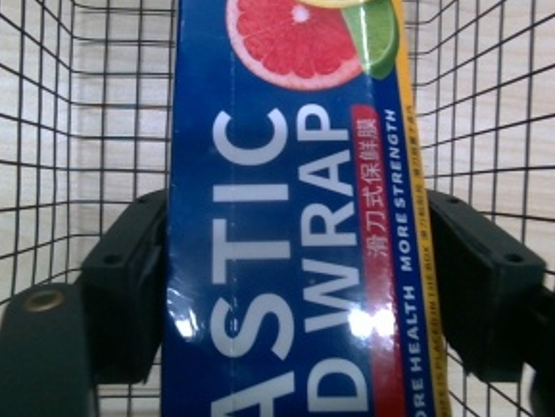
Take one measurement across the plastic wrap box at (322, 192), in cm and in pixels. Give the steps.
Actual size ≈ 4.3 cm
Edges: (169, 192), (427, 192)
Size in the image = 427 − 169 = 258 px
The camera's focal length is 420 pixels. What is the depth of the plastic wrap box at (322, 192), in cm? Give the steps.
Distance from the camera = focal length × actual size / size in the image = 420 × 4.3 / 258 = 7.0 cm
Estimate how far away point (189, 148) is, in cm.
6.9
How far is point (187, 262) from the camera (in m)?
0.066
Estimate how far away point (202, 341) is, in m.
0.063
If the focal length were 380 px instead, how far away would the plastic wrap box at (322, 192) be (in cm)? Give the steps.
Distance from the camera = focal length × actual size / size in the image = 380 × 4.3 / 258 = 6.3 cm
